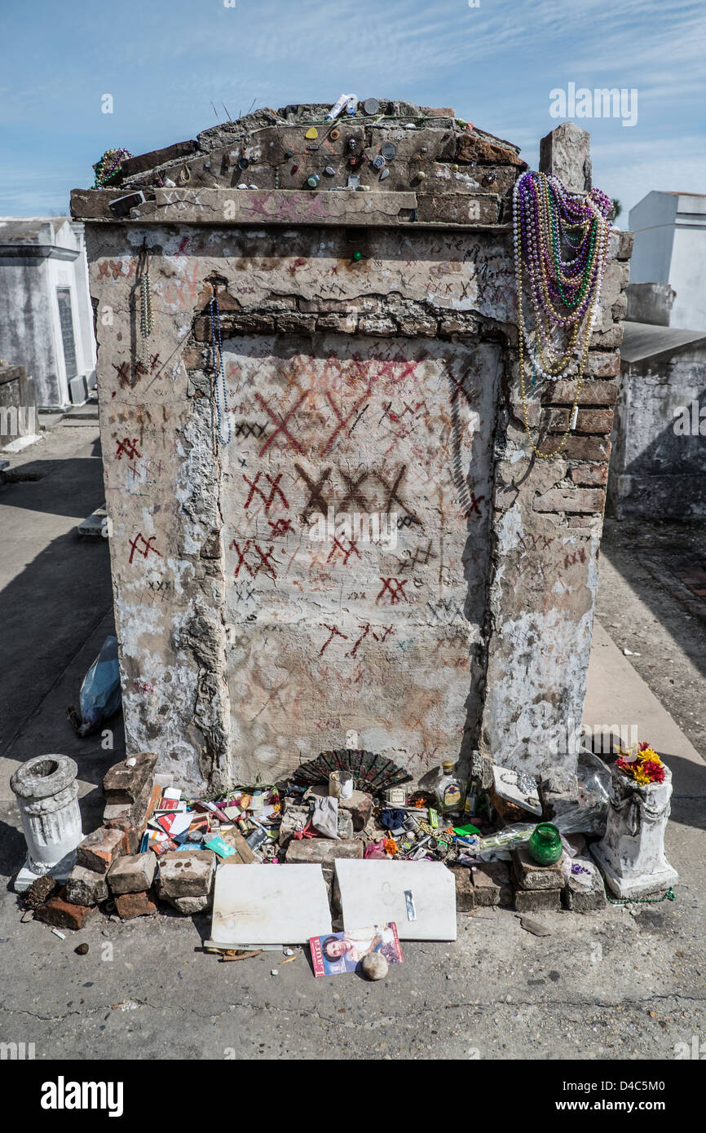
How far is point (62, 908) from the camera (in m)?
3.83
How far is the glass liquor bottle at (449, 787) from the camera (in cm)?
451.6
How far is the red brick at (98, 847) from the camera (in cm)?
391.6
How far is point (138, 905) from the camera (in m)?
3.86
